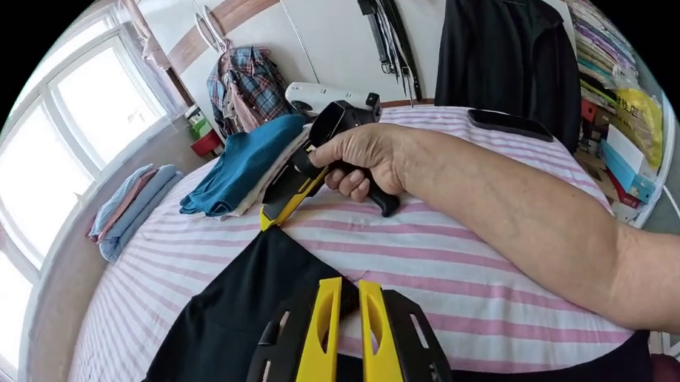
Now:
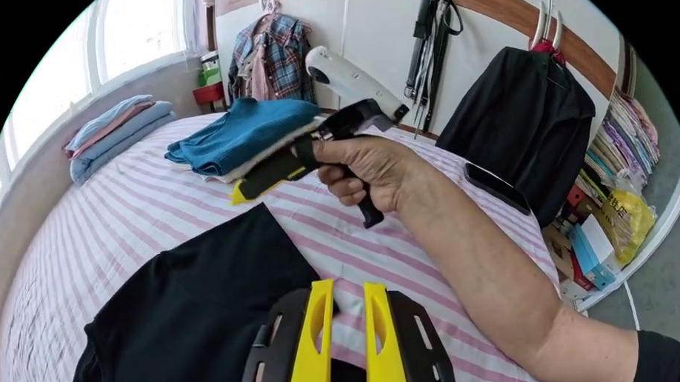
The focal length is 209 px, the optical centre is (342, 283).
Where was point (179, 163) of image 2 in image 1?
[194, 213]
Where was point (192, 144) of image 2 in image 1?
[200, 192]
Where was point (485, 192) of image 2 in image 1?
[499, 132]
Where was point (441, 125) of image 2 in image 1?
[432, 86]
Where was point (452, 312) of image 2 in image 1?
[501, 271]
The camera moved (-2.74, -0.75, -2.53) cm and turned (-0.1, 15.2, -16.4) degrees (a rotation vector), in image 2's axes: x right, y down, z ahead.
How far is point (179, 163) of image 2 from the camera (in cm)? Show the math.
In image 1: (194, 213)
Lens distortion: too large to triangulate
Estimated depth: about 45.1 cm
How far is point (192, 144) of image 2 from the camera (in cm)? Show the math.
In image 1: (200, 192)
Lens distortion: too large to triangulate
Estimated depth: about 46.6 cm
